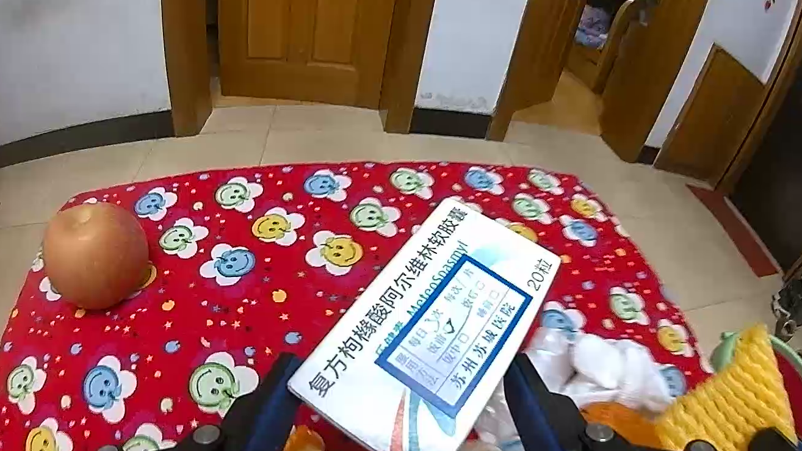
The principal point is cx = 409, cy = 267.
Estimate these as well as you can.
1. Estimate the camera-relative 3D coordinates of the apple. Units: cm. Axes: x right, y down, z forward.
(-18.3, -0.4, 16.4)
